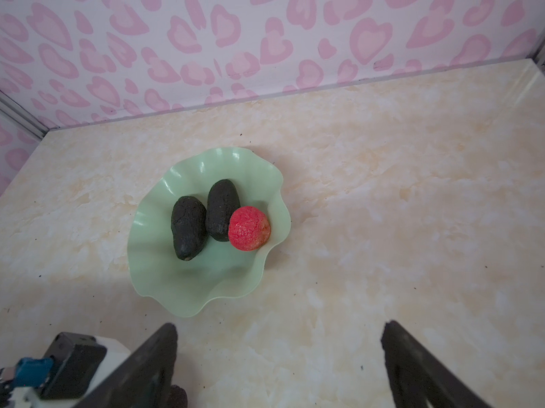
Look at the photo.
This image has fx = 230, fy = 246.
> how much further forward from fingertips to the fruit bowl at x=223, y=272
~18.5cm
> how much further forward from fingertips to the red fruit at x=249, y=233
~17.7cm
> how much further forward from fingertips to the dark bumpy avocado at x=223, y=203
~22.7cm
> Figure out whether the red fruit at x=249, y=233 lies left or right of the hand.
left
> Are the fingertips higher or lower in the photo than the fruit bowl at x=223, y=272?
lower
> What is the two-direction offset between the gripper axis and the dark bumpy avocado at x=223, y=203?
7.2cm left, 5.7cm down
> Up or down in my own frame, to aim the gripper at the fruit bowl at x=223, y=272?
down
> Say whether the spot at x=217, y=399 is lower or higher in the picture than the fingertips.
lower
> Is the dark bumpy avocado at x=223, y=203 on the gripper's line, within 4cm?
no
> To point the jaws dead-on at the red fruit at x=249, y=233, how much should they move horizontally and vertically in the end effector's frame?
3.2cm left, 7.1cm down
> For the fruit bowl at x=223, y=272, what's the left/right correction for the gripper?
7.2cm left
